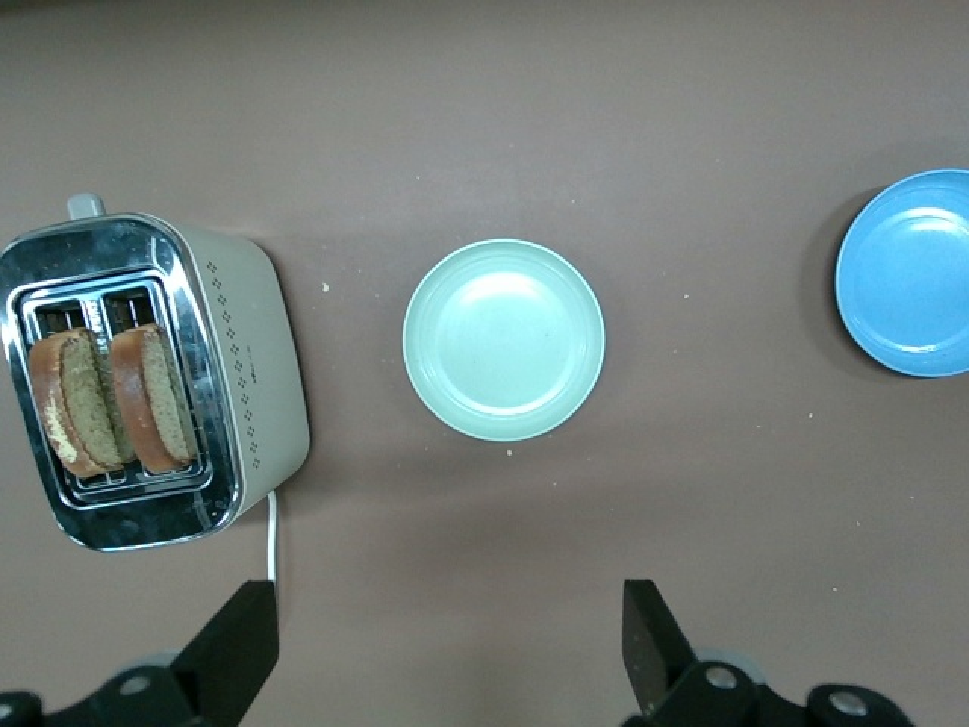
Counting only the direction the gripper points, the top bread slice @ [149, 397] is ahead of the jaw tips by 23.5 cm.
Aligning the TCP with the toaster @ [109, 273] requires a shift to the left.
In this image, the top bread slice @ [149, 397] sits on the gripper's left.
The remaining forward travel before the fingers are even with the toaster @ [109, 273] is 26.2 cm.
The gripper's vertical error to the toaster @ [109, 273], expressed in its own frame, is 10.9 cm up.
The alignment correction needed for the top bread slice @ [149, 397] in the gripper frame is 22.2 cm to the left and 2.3 cm up.
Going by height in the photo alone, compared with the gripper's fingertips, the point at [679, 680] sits lower.
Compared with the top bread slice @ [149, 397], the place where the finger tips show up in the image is lower.
